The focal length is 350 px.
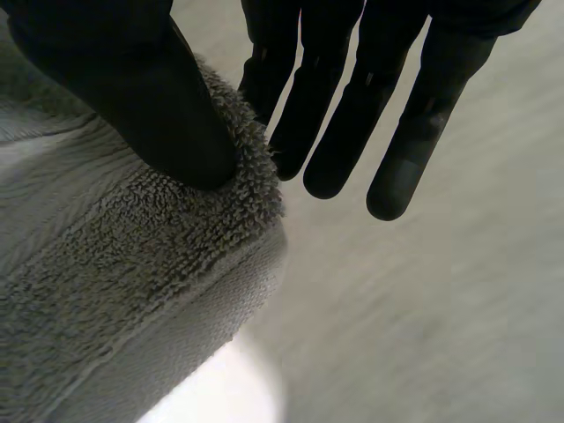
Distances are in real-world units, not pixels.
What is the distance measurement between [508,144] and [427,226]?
16.9cm

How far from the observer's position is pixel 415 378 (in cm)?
58.3

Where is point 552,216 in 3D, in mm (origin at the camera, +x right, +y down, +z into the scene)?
(418, 12, 526)

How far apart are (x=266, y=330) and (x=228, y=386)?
151 millimetres

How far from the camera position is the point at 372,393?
59.6cm

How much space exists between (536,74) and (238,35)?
449 millimetres

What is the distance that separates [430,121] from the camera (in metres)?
0.127

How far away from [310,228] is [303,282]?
9.3 centimetres

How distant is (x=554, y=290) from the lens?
1.768ft

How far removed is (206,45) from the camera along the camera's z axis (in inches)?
21.98

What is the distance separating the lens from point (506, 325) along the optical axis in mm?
555

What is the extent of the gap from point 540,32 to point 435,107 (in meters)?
0.527

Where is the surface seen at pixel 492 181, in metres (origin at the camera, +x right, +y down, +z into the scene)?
(0.328, -0.041, 0.530)

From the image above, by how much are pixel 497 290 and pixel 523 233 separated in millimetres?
98

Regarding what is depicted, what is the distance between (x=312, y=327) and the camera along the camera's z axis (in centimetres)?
59.6

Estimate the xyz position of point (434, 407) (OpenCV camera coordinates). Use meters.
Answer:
(0.264, 0.339, 0.585)

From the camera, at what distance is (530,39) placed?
494 millimetres

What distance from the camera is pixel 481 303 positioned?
0.555 m
